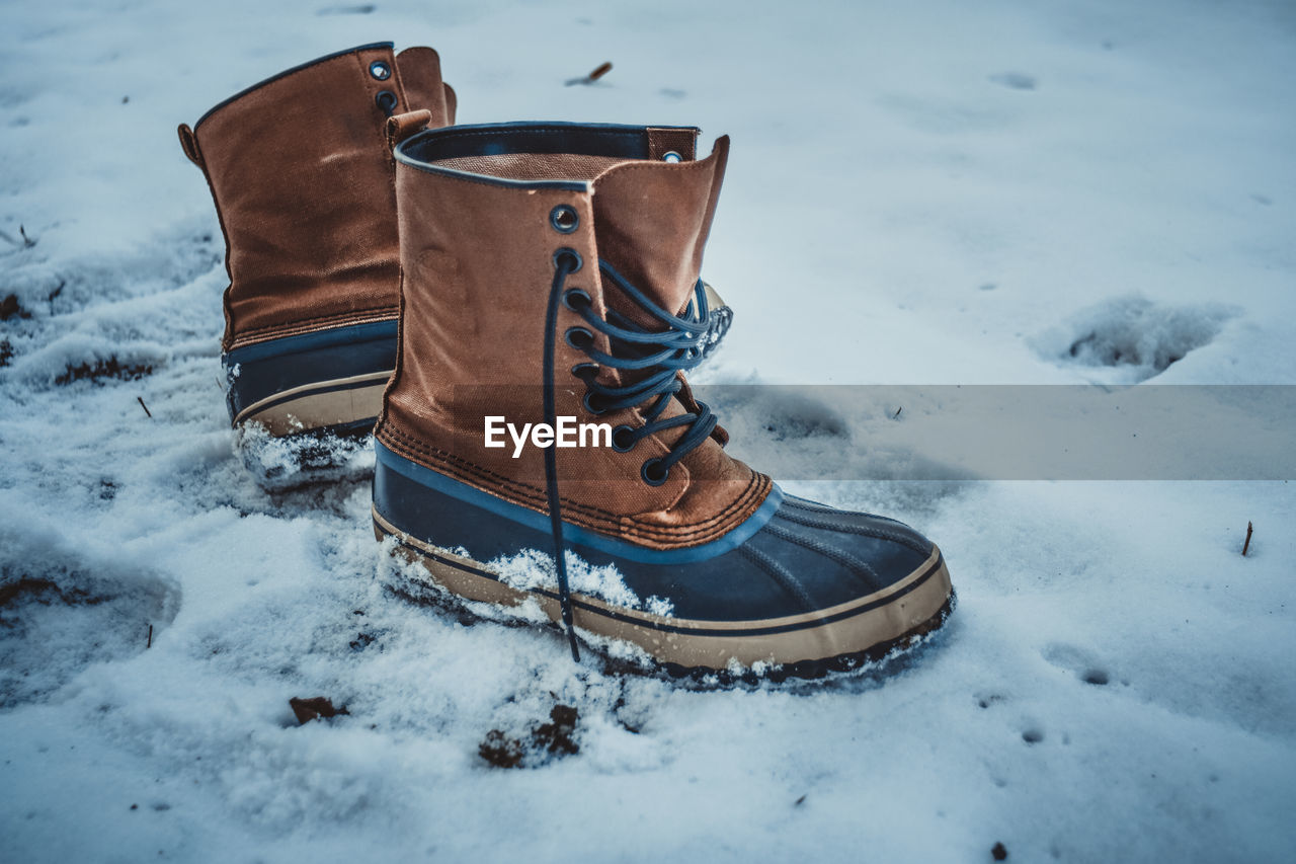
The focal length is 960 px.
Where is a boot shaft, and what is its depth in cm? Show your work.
Position in the image: (528, 333)
Edge pixels: (508, 128), (610, 532)
Size in the image = √((610 - 508)² + (532 - 128)²) = 417 px
True size ≈ 21.1 cm
Depth = focal length × true size / size in the image = 960 × 21.1 / 417 = 48.6 cm
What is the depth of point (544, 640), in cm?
52.6
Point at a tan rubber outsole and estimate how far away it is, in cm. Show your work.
Position in the image: (720, 638)
Edge pixels: (374, 530), (941, 623)
Size in the image = √((941 - 374)² + (623 - 530)²) = 575 px
True size ≈ 29.7 cm
Depth = focal length × true size / size in the image = 960 × 29.7 / 575 = 49.6 cm
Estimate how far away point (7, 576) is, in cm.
55.2
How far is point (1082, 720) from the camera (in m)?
0.463
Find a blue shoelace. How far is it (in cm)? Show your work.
Position in the image: (638, 389)
Edge pixels: (575, 657), (642, 292)
Size in the image = √((642 - 575)² + (657 - 292)²) = 371 px
True size ≈ 19.2 cm
Depth = focal length × true size / size in the image = 960 × 19.2 / 371 = 49.7 cm
